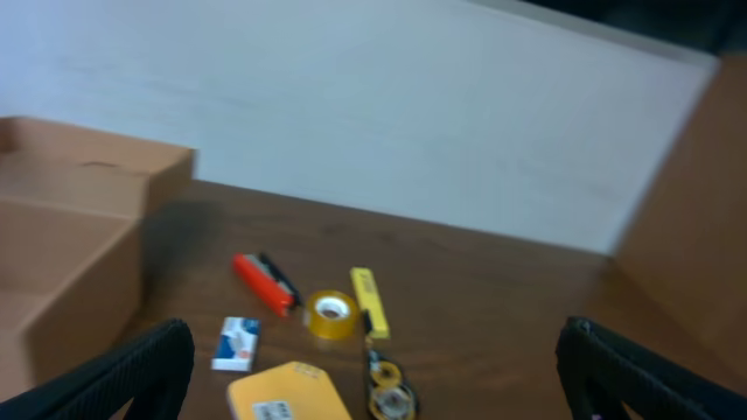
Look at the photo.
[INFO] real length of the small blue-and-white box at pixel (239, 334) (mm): 51
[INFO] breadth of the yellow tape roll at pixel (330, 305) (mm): 56
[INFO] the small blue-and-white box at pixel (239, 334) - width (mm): 33
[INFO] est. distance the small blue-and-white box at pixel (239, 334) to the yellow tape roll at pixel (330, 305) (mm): 104
